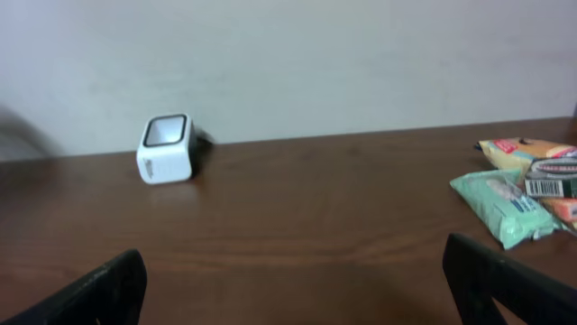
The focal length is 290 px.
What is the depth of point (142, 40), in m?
0.547
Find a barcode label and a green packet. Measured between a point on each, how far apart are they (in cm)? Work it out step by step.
Barcode label: at (542, 189), depth ≈ 31.8 cm
Green packet: at (517, 220), depth ≈ 31.3 cm
Difference across the image ≈ 4.6 cm
Depth difference = 31.8 − 31.3 = 0.5 cm
Total distance = √(difference across the image² + depth difference²) = √(4.6² + 0.5²) = 4.6 cm
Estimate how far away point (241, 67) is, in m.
0.561
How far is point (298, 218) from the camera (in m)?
0.394
